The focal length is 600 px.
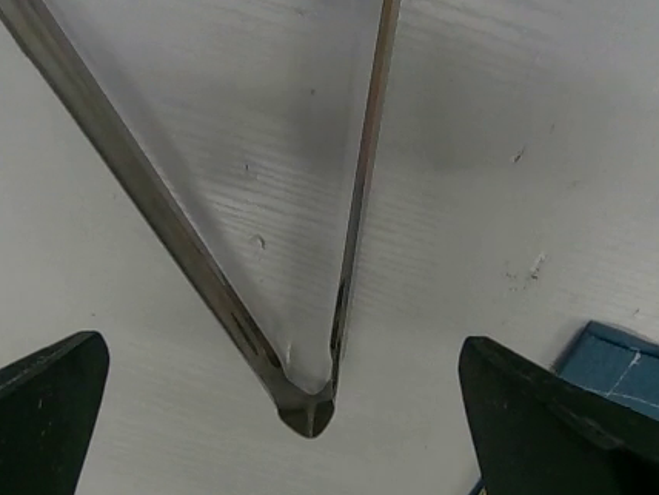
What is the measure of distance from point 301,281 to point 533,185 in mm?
85

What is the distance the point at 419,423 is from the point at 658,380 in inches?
3.60

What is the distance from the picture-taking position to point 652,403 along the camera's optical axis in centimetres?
23.3

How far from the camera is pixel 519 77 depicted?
186 millimetres

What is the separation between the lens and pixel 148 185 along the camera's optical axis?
20.2 centimetres

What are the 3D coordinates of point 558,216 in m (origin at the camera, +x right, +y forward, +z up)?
(0.076, 0.204, 0.010)

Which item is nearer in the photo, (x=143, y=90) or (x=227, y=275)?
(x=143, y=90)

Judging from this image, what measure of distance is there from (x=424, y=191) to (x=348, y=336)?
0.062 metres

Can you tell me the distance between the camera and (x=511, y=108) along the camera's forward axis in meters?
0.190

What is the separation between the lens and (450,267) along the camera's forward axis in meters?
0.213

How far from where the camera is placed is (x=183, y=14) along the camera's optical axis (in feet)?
0.592

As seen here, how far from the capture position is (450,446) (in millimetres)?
247

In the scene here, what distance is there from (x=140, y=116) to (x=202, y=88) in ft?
0.075

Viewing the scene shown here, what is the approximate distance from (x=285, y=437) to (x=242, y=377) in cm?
3.5

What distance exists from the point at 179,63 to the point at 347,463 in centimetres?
17.2

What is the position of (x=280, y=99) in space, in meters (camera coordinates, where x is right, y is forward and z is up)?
(-0.015, 0.190, 0.046)

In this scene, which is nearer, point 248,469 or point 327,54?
point 327,54

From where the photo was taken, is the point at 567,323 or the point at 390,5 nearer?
the point at 390,5

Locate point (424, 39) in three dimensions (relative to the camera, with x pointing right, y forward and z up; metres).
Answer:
(0.028, 0.182, 0.061)

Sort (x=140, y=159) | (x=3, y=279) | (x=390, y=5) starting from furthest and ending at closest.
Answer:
(x=3, y=279), (x=140, y=159), (x=390, y=5)

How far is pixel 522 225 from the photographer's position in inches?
8.11

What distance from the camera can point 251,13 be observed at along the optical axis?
18.0 centimetres

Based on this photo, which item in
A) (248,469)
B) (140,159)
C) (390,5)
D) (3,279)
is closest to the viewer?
(390,5)
